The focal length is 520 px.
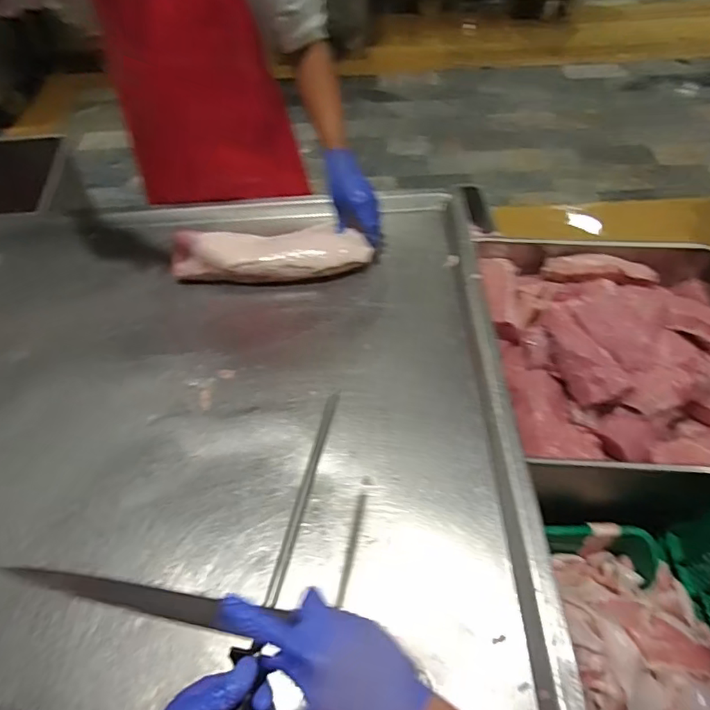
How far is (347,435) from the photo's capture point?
0.815 metres

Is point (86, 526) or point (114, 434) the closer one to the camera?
point (86, 526)

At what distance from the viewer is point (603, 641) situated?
0.876 meters

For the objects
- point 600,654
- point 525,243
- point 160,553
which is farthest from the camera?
point 525,243

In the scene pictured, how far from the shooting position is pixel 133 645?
2.089 ft

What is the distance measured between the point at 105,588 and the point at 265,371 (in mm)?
582

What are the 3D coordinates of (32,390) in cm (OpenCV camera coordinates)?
(-57.9, 6.6, 92.2)

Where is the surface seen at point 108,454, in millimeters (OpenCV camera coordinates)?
(-398, 162, 820)

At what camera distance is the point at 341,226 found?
3.513 feet

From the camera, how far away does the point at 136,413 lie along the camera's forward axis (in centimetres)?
86.8

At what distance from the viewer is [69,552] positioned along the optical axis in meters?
0.720

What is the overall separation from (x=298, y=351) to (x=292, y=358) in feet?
0.062

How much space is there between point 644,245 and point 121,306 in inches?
51.14

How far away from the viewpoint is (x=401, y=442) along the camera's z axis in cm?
81.1

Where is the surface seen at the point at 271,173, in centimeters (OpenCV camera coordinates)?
(-18.5, -40.0, 117.3)

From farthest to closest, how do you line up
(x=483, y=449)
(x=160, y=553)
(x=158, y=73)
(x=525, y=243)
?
(x=525, y=243)
(x=158, y=73)
(x=483, y=449)
(x=160, y=553)

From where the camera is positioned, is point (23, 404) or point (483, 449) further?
point (23, 404)

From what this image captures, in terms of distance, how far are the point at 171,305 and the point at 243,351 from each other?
204 millimetres

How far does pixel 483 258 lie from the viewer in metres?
1.354

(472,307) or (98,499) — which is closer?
(98,499)

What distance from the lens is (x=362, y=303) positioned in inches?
40.35

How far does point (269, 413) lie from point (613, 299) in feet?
2.507

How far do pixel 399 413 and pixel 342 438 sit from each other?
104 mm
